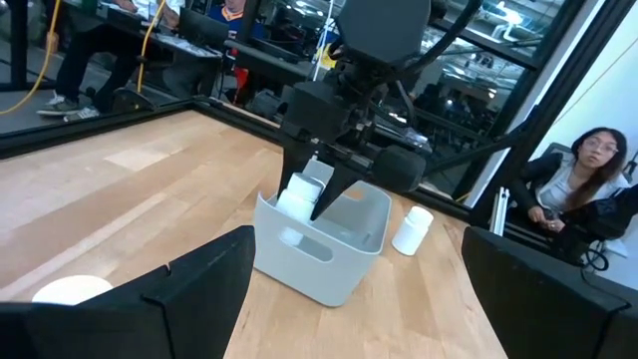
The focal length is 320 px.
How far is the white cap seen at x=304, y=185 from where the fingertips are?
234 mm
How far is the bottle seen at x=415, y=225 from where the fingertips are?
424 mm
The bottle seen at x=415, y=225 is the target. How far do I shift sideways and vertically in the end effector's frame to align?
135 mm right; 181 mm down
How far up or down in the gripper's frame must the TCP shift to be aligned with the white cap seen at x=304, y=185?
64 mm down
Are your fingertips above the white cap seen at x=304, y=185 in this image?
no
